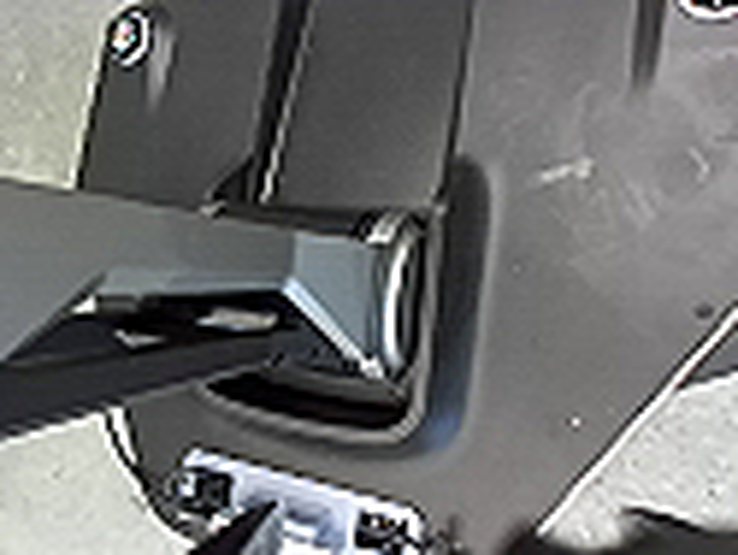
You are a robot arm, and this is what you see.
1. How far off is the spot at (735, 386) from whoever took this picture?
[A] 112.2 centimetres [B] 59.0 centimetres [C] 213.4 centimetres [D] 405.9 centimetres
[B] 59.0 centimetres
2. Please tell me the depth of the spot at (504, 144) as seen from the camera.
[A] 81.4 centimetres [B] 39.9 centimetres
[B] 39.9 centimetres
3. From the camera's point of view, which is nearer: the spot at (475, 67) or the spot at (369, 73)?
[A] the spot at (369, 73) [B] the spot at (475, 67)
[B] the spot at (475, 67)
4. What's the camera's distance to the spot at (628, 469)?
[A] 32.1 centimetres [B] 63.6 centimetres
[B] 63.6 centimetres
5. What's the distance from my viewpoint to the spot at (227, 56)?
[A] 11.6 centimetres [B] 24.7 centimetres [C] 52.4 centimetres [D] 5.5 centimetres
[C] 52.4 centimetres
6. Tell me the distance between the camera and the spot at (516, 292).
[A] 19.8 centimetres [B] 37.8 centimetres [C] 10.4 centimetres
[B] 37.8 centimetres
